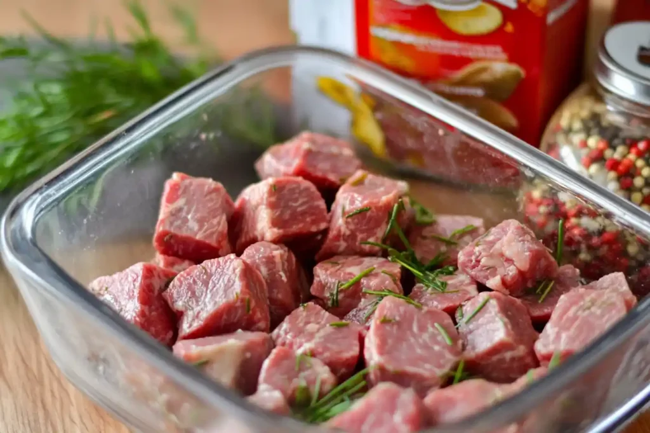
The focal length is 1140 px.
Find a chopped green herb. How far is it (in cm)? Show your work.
Pixel: (393, 295)
Edge pixels: (364, 289), (421, 303)
Span in pixels = √((421 − 364)² + (303 − 289)²) = 59 px
Actual span ≈ 1.8 cm
Depth = focal length × actual span / span in pixels = 1140 × 1.8 / 59 = 34.8 cm
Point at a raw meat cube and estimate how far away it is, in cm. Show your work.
Pixel: (310, 160)
Edge pixels: (258, 160), (360, 161)
Span in pixels = √((360 − 258)² + (161 − 160)²) = 102 px
Actual span ≈ 3.6 cm
Depth = focal length × actual span / span in pixels = 1140 × 3.6 / 102 = 40.2 cm
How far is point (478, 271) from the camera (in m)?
0.355
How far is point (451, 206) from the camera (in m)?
0.415
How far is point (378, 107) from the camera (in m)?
0.417
